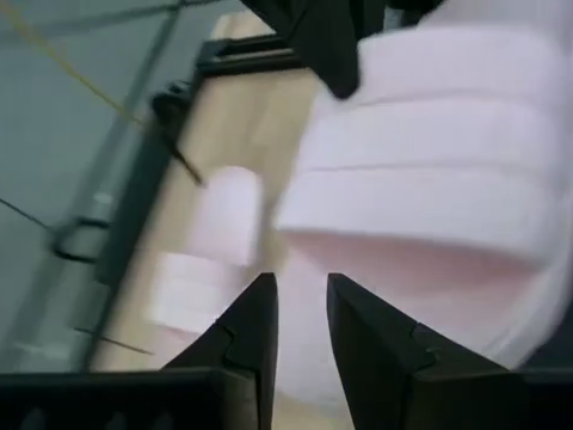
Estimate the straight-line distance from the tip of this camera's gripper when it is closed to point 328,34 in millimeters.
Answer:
91

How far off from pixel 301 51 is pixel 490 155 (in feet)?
0.272

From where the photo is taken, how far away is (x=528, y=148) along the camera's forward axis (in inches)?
4.04

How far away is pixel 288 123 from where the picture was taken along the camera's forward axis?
1.937ft

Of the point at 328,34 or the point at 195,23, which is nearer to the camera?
the point at 328,34

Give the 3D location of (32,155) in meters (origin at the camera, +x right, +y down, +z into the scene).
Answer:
(-1.503, -0.350, 2.192)

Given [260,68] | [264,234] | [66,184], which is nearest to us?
[264,234]

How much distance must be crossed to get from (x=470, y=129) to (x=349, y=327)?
0.063 metres

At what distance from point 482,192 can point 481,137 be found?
0.015 metres

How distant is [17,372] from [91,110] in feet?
4.878

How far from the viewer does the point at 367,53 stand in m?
0.137

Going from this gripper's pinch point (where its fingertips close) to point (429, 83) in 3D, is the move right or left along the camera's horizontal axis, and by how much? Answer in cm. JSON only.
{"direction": "right", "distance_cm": 3.7}

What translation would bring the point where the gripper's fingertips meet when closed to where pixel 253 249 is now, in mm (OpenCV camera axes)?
(-40, 16, 306)

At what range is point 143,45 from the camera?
249.5cm

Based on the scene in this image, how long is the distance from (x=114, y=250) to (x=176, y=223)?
9.2cm

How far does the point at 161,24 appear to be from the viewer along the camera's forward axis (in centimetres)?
256.9

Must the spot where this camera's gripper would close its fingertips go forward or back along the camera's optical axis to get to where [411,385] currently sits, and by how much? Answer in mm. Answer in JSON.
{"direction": "back", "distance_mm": 52}

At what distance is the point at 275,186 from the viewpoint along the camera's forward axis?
0.533 metres

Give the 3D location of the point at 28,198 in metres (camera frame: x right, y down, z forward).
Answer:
(-1.407, -0.088, 2.011)

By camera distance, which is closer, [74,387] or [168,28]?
[74,387]

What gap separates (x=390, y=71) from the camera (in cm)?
12.2

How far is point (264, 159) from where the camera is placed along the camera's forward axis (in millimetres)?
566

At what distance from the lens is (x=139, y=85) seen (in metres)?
2.274

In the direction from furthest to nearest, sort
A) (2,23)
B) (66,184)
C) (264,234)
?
(2,23) > (66,184) > (264,234)

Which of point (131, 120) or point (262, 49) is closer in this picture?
point (262, 49)

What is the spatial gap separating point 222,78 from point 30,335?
151.8 cm

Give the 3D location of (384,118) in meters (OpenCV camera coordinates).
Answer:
(0.030, -0.029, 0.121)
